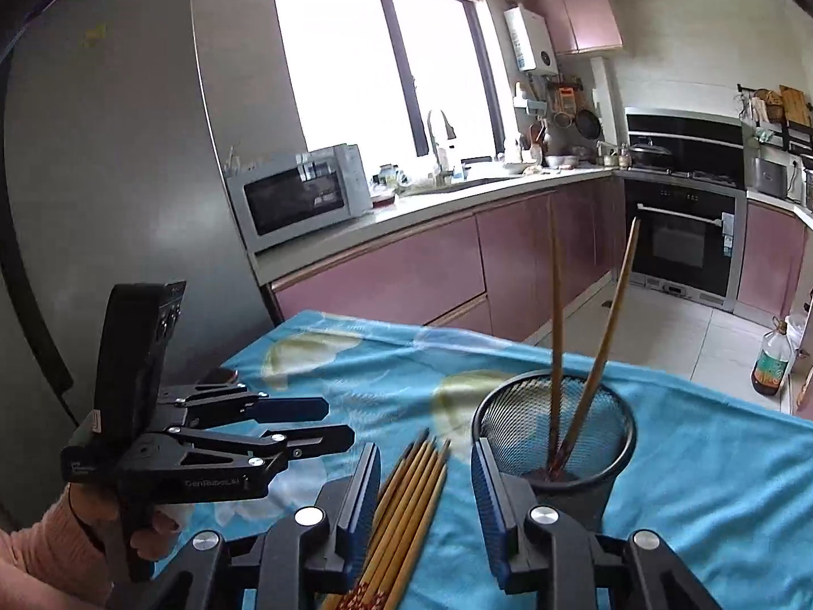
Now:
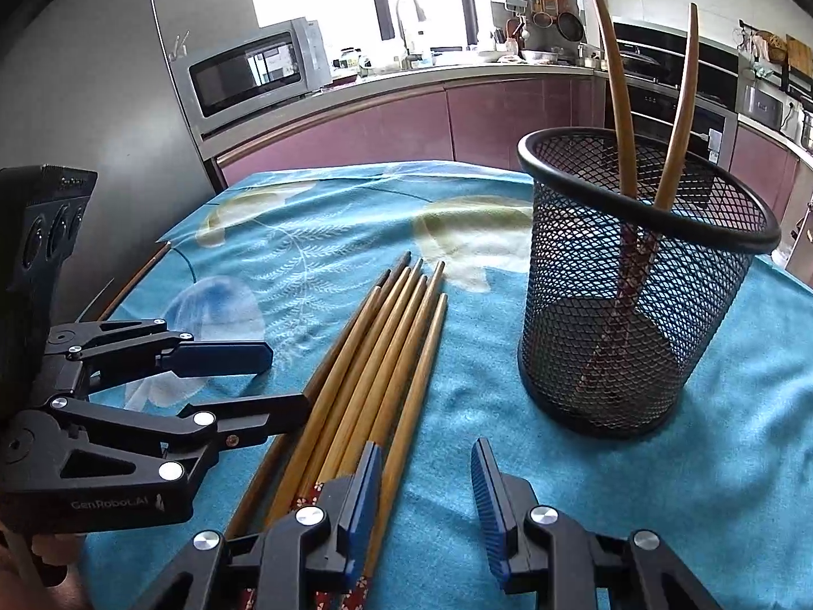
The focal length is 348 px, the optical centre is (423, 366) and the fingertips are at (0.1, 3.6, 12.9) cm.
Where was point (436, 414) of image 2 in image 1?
[432, 546]
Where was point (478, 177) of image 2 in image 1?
[486, 352]
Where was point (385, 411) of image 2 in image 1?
[399, 552]
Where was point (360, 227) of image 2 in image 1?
[394, 399]
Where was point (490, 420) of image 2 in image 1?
[465, 551]
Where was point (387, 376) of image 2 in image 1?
[403, 528]
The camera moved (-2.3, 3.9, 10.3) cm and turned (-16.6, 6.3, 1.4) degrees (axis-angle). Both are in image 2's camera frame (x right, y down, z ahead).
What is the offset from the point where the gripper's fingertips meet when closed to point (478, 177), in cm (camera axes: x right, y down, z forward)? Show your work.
Same point in image 1: (486, 352)
Lens distortion: too large to triangulate
Depth by eye ≈ 27.5 cm
Right of the camera ≈ 4.9 cm
Down from the camera ≈ -16.9 cm
Offset = (right, down, depth) − fingertips = (4.9, -16.9, 27.5) − (0.1, 3.6, 12.9) = (4.8, -20.5, 14.6) cm
Between the fingers? no
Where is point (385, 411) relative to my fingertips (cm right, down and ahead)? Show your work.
Same point in image 1: (399, 552)
Lens distortion: too large to triangulate
Depth by eye ≈ 14.5 cm
Right of the camera = (x − centre x) × depth / focal length = (385 − 423) × 14.5 / 348 = -1.6 cm
Down from the camera = (y − centre y) × depth / focal length = (411 − 366) × 14.5 / 348 = 1.9 cm
Offset = (right, down, depth) − fingertips = (-1.6, 1.9, 14.5) − (0.1, 3.6, 12.9) = (-1.7, -1.7, 1.6) cm
Between the fingers? no
